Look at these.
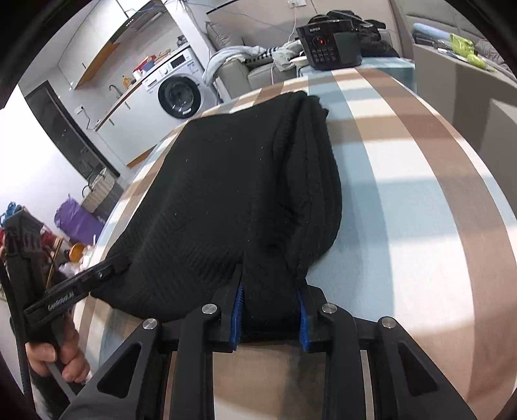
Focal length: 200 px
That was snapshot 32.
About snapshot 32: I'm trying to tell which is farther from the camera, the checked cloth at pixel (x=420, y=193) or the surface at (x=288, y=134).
The surface at (x=288, y=134).
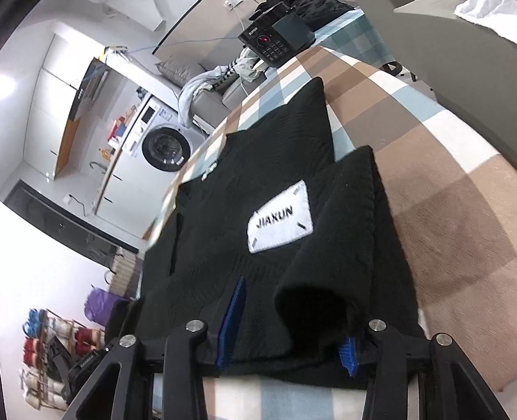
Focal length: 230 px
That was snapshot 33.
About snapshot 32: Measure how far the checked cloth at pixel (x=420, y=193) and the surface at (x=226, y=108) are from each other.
Roughly 454 mm.
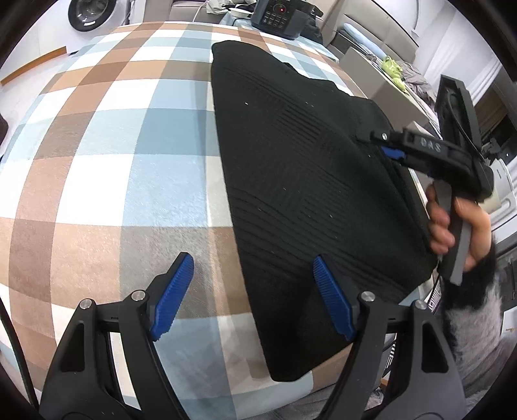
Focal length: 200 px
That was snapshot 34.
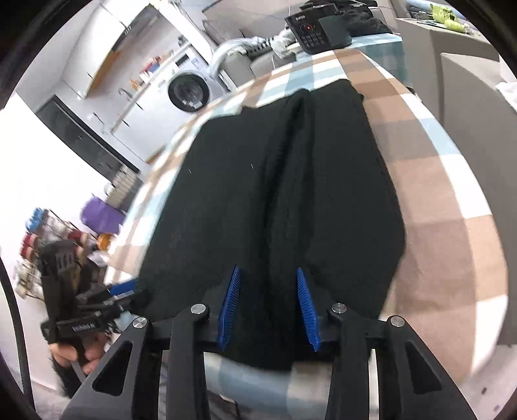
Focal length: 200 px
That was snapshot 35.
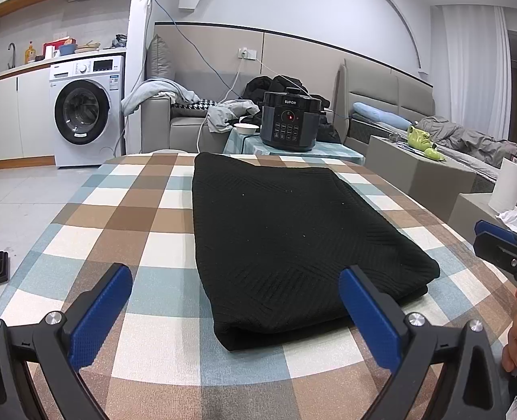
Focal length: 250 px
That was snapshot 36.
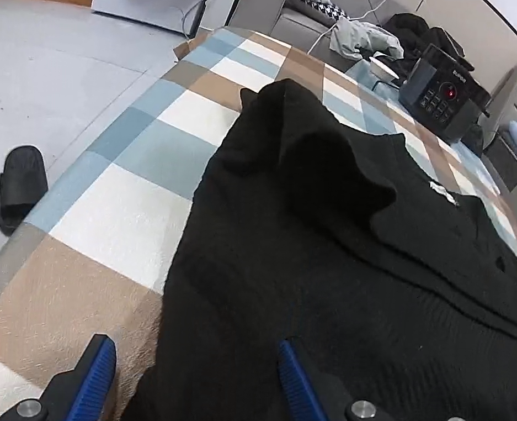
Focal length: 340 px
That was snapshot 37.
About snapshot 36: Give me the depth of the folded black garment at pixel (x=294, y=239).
Roughly 277 mm.
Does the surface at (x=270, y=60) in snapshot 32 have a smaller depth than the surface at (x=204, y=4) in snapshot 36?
Yes.
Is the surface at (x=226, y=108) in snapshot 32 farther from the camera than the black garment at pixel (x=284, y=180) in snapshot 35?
Yes.
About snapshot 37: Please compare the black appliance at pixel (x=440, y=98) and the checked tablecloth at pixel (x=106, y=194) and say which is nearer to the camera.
The checked tablecloth.
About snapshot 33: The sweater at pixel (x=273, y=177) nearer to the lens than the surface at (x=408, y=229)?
No.
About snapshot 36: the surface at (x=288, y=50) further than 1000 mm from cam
Yes.
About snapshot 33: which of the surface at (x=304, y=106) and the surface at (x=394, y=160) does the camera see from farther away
The surface at (x=304, y=106).
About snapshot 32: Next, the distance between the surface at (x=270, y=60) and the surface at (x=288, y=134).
Roughly 1519 mm.
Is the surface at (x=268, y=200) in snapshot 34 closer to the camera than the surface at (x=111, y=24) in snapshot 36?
Yes.
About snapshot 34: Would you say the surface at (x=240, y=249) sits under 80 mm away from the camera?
No.
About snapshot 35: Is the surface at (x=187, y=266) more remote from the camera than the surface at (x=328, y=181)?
Yes.
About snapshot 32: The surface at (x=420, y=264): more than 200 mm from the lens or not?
No.
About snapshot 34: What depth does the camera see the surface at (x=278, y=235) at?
Roughly 143 mm.
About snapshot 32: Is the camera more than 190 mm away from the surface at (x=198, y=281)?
No.
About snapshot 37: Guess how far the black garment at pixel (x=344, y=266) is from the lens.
Roughly 189 mm.
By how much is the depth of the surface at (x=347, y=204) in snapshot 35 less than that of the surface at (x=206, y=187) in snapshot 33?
269 mm.
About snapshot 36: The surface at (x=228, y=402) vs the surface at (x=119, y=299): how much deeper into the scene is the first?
Roughly 42 mm.
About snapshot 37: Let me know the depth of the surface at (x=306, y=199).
Roughly 196 mm.
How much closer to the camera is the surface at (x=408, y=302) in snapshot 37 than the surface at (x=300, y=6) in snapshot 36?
1721 mm.
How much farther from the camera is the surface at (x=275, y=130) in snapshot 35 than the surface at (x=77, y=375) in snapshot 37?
115 mm.
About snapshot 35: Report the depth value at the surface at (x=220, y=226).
Roughly 178 mm.
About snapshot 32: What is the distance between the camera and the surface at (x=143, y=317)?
Roughly 140 mm.
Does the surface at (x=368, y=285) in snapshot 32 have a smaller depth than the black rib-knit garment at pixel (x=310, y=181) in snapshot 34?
Yes.
